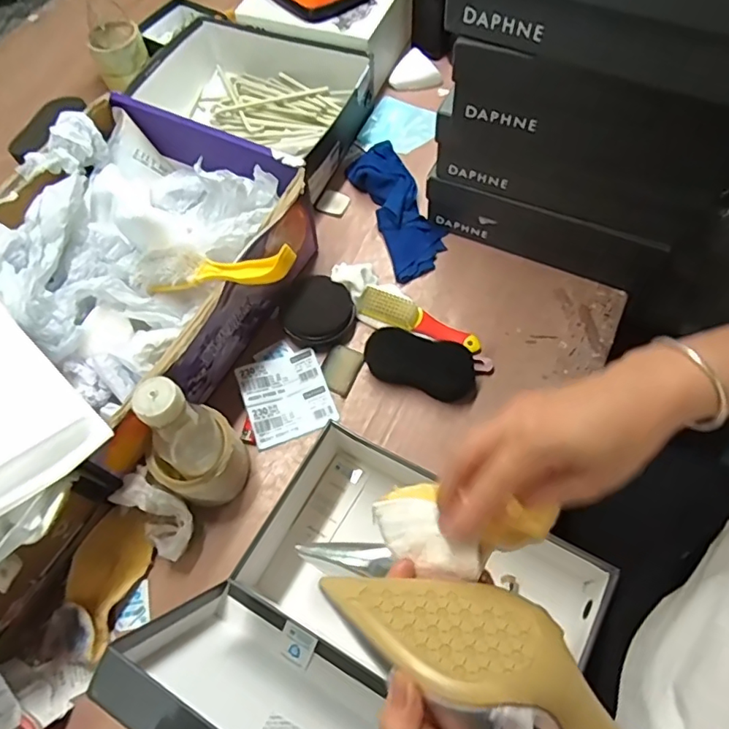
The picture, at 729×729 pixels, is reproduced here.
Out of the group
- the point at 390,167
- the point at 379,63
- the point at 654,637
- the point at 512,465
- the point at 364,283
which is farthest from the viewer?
the point at 379,63

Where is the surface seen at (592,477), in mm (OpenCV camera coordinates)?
(122, 60, 292)

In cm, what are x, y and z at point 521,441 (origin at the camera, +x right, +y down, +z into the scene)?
(8.4, 4.1, 29.4)

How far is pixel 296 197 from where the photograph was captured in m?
0.618

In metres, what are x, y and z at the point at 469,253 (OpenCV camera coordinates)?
(0.144, -0.152, 0.751)

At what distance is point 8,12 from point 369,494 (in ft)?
8.708

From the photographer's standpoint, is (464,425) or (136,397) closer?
(136,397)

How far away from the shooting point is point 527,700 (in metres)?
0.271

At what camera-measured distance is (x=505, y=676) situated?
0.275m

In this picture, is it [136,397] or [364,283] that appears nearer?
[136,397]

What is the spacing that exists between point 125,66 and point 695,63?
0.822 meters

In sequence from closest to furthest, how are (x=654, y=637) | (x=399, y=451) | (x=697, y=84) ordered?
(x=654, y=637) → (x=697, y=84) → (x=399, y=451)

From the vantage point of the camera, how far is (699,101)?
0.445m

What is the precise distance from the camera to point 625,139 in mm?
516

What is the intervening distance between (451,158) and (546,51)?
0.182 meters

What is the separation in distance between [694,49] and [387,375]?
1.359 ft

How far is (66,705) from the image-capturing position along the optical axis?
1.706 feet

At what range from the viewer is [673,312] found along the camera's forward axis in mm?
1027

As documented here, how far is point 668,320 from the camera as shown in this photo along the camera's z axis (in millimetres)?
1023

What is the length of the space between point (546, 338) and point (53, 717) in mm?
648

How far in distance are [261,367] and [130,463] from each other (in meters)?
0.186

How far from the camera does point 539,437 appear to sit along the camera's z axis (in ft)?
0.956
